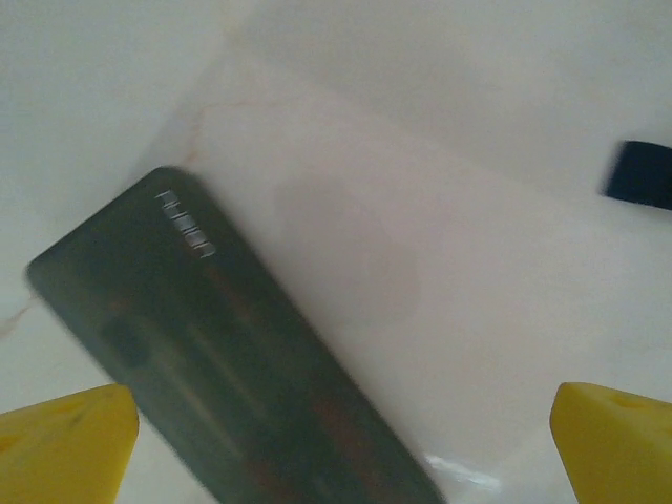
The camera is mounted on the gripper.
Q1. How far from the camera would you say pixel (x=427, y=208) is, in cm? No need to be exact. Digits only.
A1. 18

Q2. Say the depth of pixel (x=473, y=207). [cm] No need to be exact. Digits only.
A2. 18

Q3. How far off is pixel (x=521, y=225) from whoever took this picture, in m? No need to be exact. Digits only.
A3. 0.18

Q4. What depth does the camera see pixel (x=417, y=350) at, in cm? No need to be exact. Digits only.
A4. 18

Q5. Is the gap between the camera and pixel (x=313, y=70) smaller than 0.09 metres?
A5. No.

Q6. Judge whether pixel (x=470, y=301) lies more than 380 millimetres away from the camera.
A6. No.

